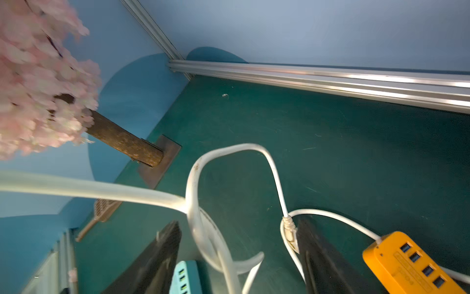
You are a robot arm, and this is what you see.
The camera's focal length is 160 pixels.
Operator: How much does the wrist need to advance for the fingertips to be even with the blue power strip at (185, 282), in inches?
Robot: Approximately 3.7 inches.
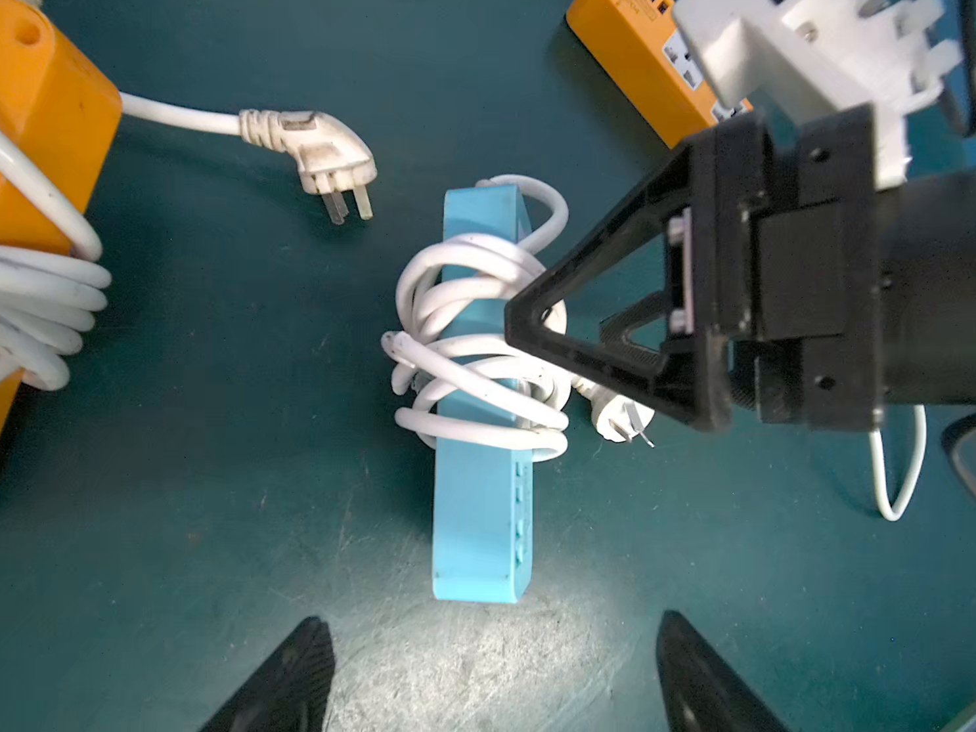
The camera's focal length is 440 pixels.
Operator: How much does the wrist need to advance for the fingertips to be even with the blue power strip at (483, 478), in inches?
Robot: Approximately 2.3 inches.
